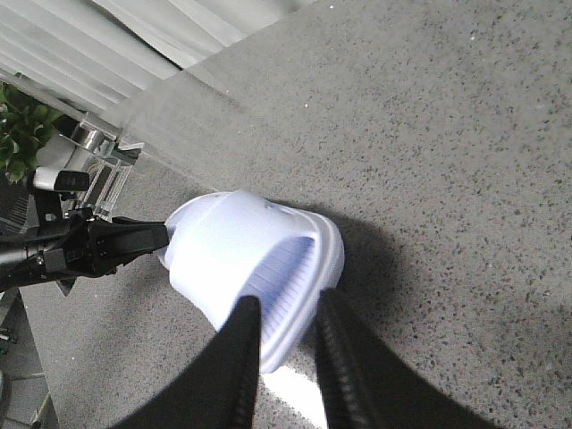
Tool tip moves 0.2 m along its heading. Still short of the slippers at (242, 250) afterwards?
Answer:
no
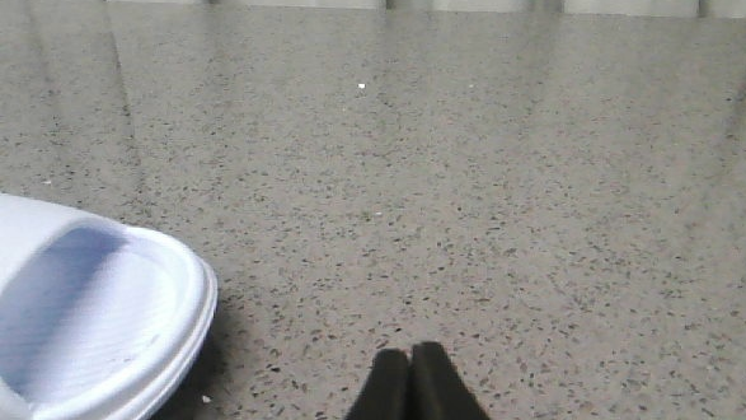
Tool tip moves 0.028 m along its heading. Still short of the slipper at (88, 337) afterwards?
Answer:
yes
